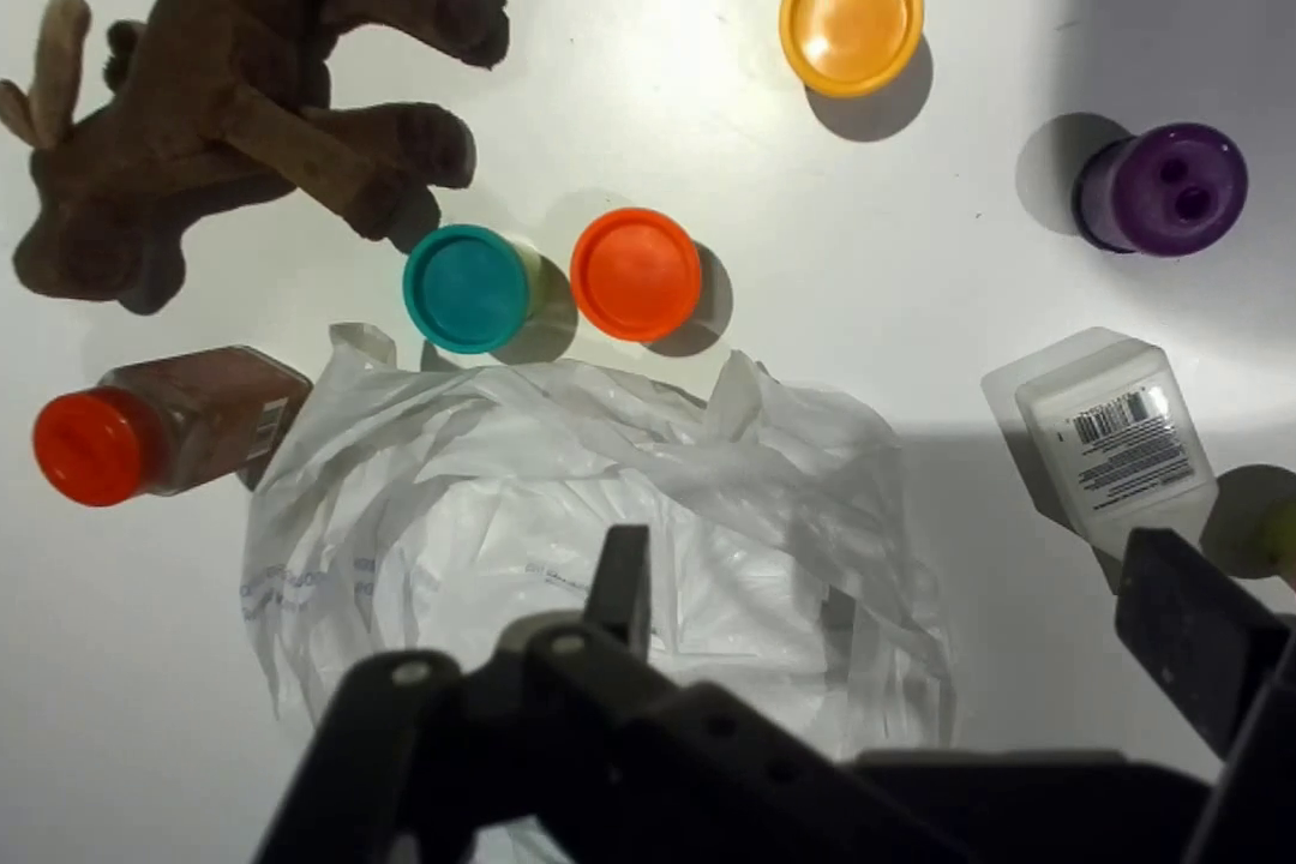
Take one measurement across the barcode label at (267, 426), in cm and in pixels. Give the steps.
Physical span ≈ 2.6 cm
Endpoints: (258, 456), (276, 401)
Span in pixels = √((276 − 258)² + (456 − 401)²) = 58 px
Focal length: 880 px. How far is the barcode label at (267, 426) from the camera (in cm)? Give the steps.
Distance from the camera = focal length × physical span / span in pixels = 880 × 2.6 / 58 = 39.4 cm
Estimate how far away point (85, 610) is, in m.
0.47
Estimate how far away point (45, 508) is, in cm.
46.2
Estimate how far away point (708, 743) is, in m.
0.09
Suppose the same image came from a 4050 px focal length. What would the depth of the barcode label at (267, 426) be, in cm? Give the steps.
Distance from the camera = focal length × physical span / span in pixels = 4050 × 2.6 / 58 = 181.6 cm
